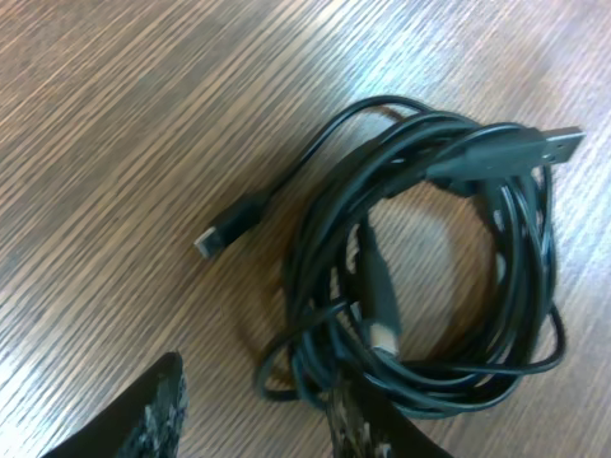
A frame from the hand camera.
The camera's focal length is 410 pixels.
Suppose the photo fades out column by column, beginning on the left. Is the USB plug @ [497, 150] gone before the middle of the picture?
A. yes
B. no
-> B
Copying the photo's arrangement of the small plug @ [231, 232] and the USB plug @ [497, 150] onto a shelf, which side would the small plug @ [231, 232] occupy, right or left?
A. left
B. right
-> A
